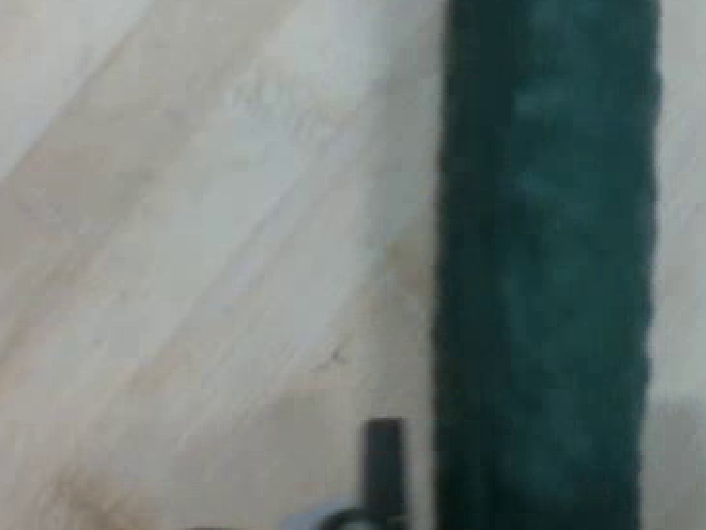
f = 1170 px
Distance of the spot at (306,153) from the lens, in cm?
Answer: 23.6
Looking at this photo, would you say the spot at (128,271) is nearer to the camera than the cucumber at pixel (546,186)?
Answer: no
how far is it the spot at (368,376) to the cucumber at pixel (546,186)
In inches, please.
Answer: 2.6
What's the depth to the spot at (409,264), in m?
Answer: 0.230
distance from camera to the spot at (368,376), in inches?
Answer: 8.9
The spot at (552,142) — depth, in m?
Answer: 0.176
